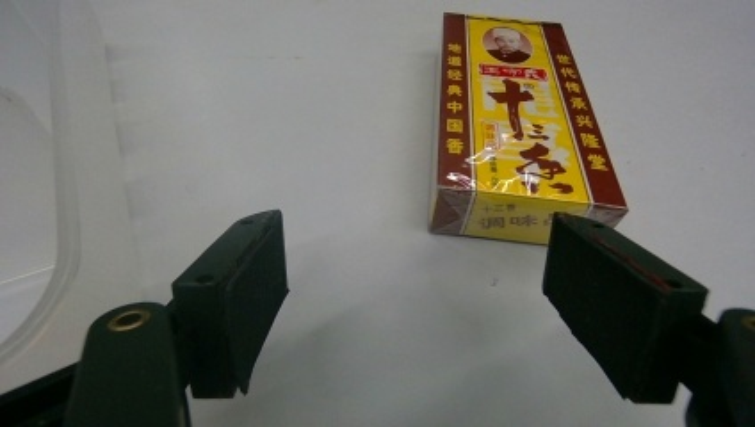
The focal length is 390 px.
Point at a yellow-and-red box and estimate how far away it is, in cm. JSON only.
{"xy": [522, 164], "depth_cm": 12.7}
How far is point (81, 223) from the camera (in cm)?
12.8
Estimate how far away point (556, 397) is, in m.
0.106
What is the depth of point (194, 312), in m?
0.063
